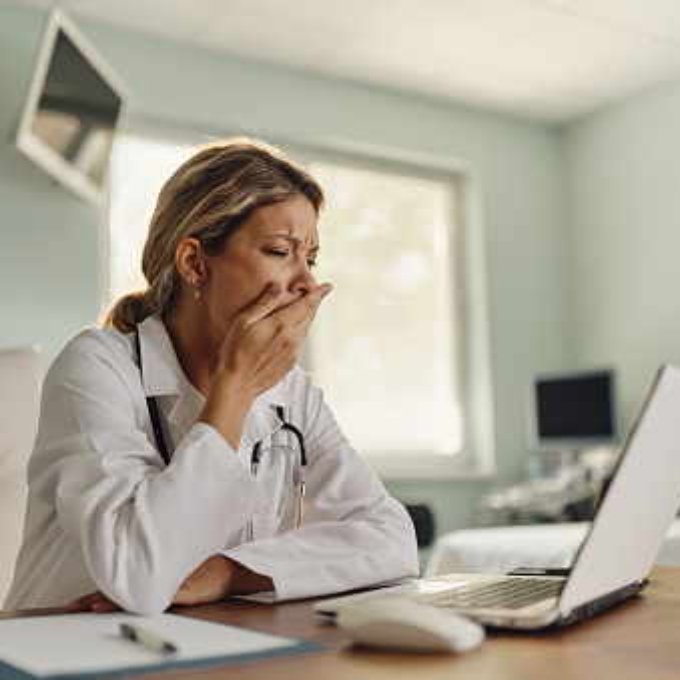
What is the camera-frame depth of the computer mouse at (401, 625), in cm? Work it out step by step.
Opposite edges: (335, 619), (484, 629)
Physical span across the view ~ 10.9 cm
Apparent span = sqrt((484 - 335)**2 + (629 - 619)**2) = 149 px
Focal length ~ 930 px
Depth = focal length * physical span / apparent span = 930 * 10.9 / 149 = 68.0 cm
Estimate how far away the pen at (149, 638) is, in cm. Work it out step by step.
Opposite edges: (119, 626), (178, 651)
Physical span across the view ~ 4.8 cm
Apparent span = sqrt((178 - 119)**2 + (651 - 626)**2) = 64 px
Depth = focal length * physical span / apparent span = 930 * 4.8 / 64 = 69.8 cm
